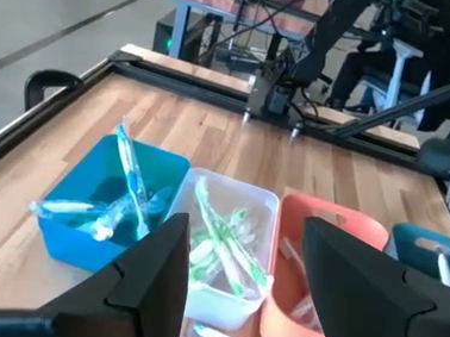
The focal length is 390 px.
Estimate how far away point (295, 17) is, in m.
1.692
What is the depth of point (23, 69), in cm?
247.1
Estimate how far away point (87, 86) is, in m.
0.739
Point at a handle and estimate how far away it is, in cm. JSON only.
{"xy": [45, 79], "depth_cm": 67.4}
